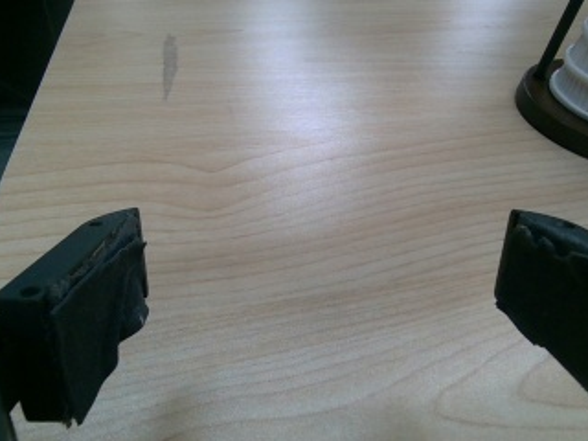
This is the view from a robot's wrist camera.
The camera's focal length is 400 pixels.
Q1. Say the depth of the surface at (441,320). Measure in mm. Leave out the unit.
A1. 137

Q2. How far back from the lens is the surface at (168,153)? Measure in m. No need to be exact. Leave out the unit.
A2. 0.19

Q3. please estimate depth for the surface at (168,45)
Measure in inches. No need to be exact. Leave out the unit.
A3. 11

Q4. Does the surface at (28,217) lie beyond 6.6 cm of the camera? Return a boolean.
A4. true

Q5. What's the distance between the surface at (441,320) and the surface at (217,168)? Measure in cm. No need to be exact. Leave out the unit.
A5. 11

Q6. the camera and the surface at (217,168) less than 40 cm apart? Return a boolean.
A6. true

